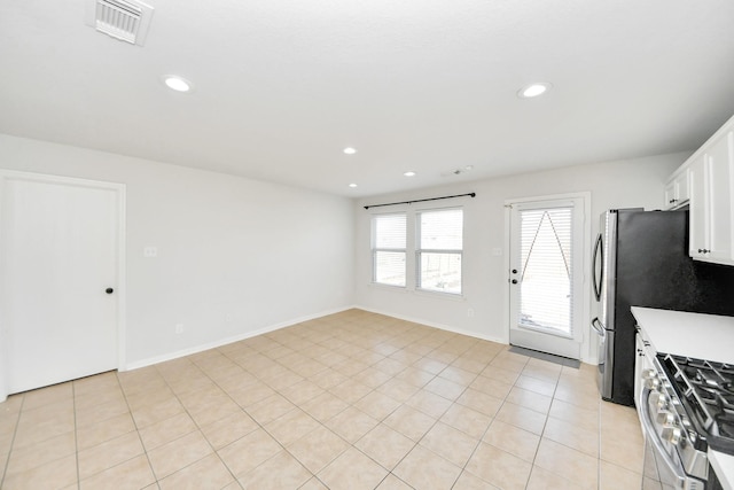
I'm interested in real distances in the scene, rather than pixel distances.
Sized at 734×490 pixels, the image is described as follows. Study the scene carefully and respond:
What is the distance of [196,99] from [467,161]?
279cm

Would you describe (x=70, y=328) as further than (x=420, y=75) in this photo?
Yes

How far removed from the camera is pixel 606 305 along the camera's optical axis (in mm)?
2580

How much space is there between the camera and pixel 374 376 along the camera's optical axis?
300 centimetres

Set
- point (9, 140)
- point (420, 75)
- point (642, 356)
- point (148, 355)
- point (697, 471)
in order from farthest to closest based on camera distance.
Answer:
point (148, 355) → point (9, 140) → point (642, 356) → point (420, 75) → point (697, 471)

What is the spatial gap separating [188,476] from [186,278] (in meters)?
2.51

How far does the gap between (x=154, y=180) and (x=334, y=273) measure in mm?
3341

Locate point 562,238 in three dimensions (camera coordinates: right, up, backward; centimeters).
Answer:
(258, 9, -353)

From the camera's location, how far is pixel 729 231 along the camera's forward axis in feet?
4.87

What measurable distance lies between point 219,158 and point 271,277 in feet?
6.76

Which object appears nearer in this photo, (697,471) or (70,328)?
(697,471)

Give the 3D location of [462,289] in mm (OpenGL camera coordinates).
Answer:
(1574, -735, -4387)

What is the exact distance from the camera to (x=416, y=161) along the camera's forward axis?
327cm

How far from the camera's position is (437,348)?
12.5ft

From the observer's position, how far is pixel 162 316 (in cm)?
340

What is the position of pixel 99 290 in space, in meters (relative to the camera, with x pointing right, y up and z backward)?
(-3.04, -0.52, -3.03)

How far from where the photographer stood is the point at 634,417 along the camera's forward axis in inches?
90.7

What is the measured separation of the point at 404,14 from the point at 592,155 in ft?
9.98

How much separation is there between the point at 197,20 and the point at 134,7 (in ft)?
0.77

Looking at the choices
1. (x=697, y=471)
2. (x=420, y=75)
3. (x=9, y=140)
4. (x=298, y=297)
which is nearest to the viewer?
(x=697, y=471)

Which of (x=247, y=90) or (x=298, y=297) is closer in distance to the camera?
(x=247, y=90)

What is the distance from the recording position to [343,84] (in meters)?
1.68

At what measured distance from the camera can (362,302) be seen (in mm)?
5926
